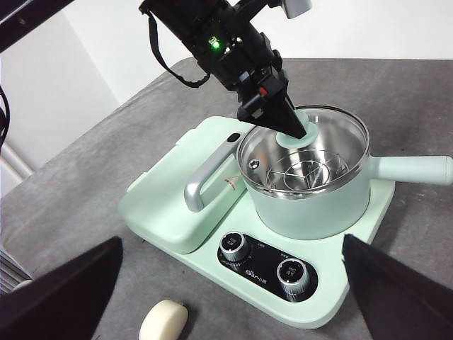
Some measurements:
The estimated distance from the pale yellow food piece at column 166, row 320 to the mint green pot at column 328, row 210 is 23 cm.
